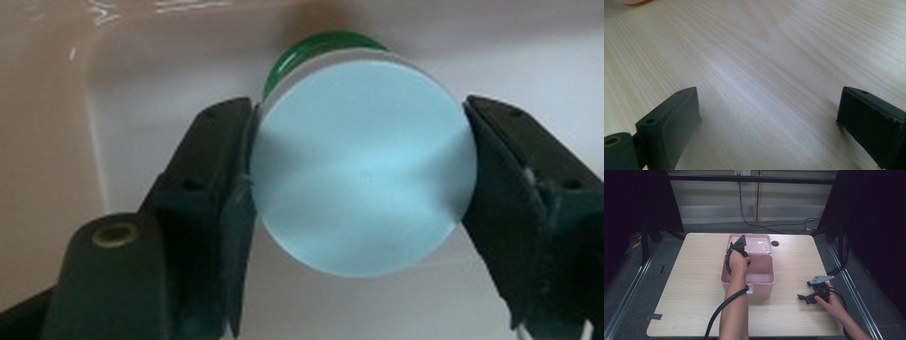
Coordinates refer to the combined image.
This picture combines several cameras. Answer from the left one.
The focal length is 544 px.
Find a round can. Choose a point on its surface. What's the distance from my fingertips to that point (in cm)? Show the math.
Where the fingertips would meet: at (353, 143), depth ≈ 11.4 cm
Round can: at (365, 166), depth ≈ 9.3 cm
Ahead = object depth − fingertip depth = 9.3 − 11.4 = -2.1 cm
Right of the fingertips ≈ 0.0 cm
Down from the fingertips ≈ 0.3 cm
Total distance = √(ahead² + right² + down²) = √((-2.1)² + 0.0² + 0.3²) = 2.1 cm
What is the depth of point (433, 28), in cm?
16.3
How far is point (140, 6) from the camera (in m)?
0.154
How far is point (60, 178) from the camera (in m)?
0.163
